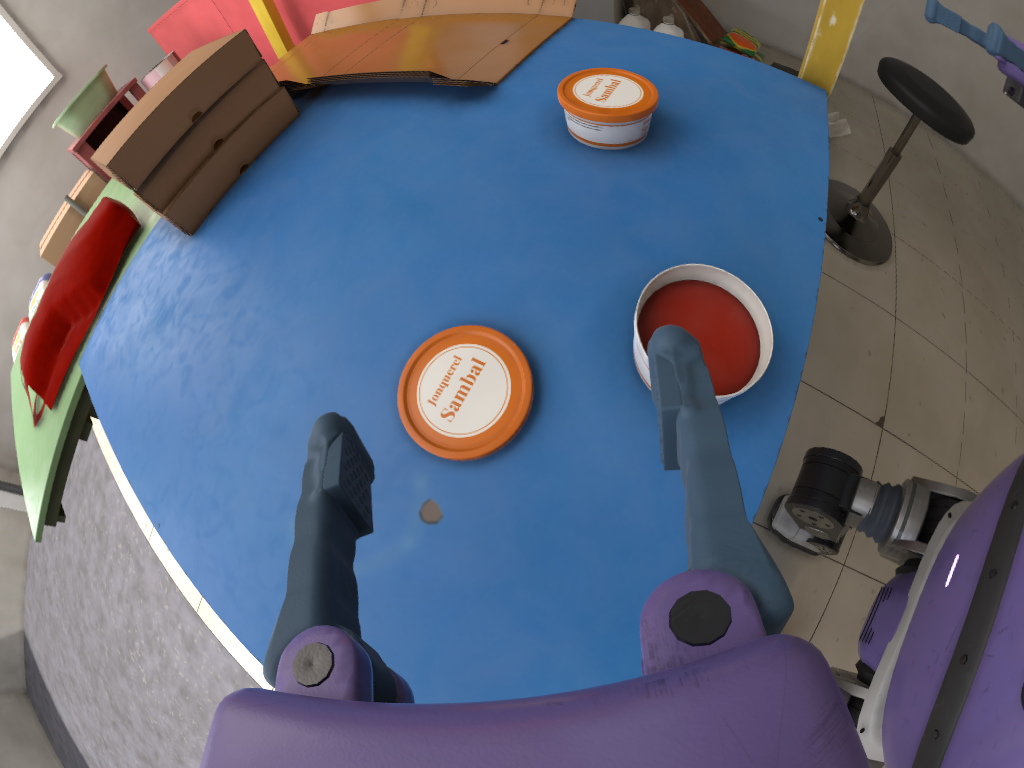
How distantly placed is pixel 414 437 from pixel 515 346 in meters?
0.094

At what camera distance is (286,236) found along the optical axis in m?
0.380

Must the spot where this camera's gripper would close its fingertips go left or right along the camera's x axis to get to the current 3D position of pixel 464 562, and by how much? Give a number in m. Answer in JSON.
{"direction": "left", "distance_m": 0.027}

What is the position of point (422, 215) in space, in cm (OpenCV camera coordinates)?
(-8.3, -15.7, 35.0)

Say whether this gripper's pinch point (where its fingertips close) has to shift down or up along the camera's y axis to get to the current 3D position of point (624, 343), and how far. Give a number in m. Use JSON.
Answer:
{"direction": "up", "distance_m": 0.036}

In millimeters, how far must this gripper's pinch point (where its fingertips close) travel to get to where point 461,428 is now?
141

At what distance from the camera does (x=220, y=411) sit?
1.059 ft

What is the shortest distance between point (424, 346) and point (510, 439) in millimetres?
94

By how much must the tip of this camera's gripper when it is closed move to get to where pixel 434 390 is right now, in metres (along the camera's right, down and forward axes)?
(-0.050, -0.002, 0.148)

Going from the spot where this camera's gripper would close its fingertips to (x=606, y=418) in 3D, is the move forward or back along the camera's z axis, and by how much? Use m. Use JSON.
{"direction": "forward", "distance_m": 0.130}

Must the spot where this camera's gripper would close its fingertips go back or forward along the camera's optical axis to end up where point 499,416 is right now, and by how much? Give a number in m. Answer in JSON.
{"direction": "forward", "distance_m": 0.134}

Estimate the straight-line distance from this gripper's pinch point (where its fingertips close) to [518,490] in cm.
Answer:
13.9

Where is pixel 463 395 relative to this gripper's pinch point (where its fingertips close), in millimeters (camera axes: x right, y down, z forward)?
(-29, 1, 143)

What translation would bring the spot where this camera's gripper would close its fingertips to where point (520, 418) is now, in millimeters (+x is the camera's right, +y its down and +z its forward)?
(10, 16, 130)

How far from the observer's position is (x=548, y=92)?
0.390 m

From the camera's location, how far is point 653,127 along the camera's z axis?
34.8 cm

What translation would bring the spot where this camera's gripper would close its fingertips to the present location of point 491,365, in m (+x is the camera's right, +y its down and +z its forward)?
(-0.010, -0.020, 0.147)

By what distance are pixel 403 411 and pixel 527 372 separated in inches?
3.61

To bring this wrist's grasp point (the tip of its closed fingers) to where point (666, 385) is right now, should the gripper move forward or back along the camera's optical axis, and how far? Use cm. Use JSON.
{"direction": "back", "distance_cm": 3.5}

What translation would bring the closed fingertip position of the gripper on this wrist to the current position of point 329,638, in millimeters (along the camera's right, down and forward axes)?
(-29, 39, -77)
